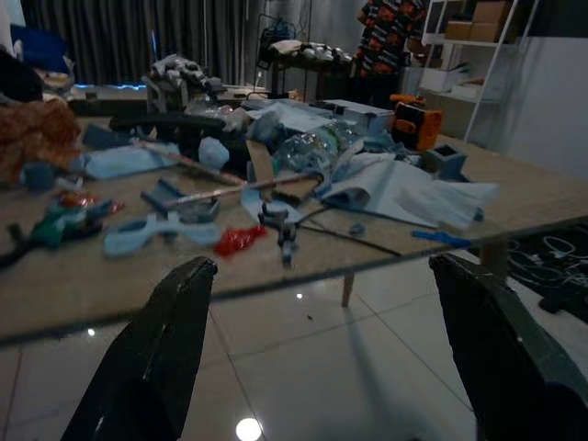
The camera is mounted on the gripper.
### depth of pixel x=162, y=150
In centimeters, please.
about 53.8 cm

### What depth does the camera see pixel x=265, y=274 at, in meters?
about 0.330 m

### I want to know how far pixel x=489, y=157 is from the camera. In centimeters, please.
about 74.7 cm

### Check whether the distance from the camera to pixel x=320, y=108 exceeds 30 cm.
yes

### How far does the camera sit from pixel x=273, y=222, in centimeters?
about 40.2 cm

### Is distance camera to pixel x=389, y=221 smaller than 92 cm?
yes

